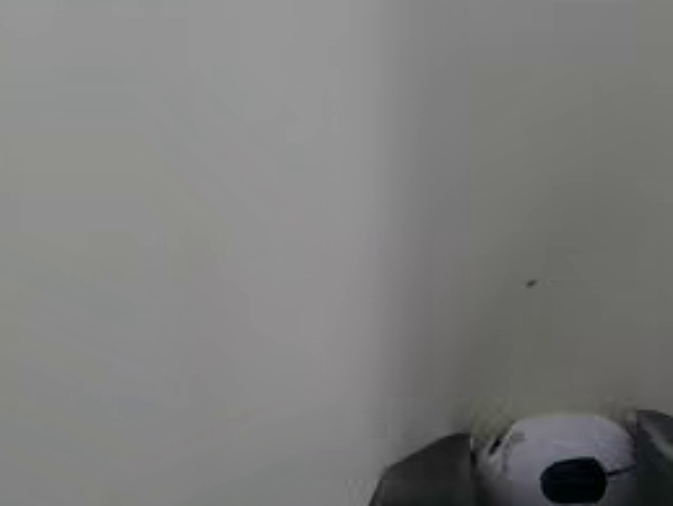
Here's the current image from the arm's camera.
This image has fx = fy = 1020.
Quick one: depth of the spot at pixel x=572, y=299 (cm)? Answer: 9.5 centimeters
Taking depth into account, what's the distance between the spot at pixel x=170, y=299 and the spot at pixel x=658, y=403 (cm)? Answer: 4.9 centimeters
Estimate how far from the lens the spot at pixel x=320, y=457 is. [cm] Answer: 10.0 centimeters
